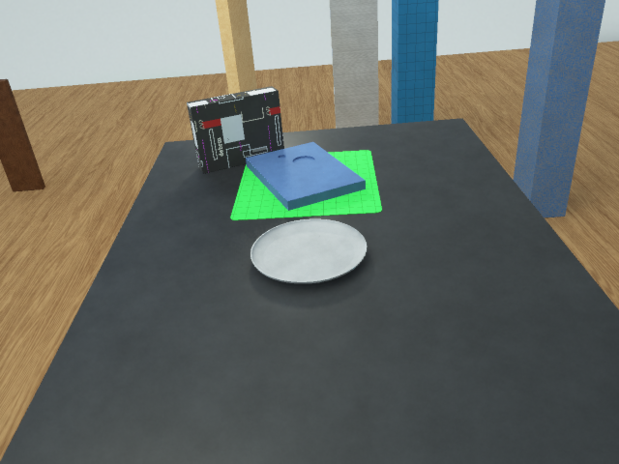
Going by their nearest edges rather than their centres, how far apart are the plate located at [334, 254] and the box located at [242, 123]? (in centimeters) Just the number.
28.7
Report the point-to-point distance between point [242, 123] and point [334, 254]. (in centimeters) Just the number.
40.2
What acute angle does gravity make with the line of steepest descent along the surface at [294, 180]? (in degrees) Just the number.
90
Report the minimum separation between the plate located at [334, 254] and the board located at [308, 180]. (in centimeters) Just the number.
5.9
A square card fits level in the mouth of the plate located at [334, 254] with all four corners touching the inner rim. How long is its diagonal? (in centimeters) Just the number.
16.7
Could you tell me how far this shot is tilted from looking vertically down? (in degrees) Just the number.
59
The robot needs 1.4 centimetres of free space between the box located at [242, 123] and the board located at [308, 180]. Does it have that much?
No.
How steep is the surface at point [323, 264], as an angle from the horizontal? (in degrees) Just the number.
0
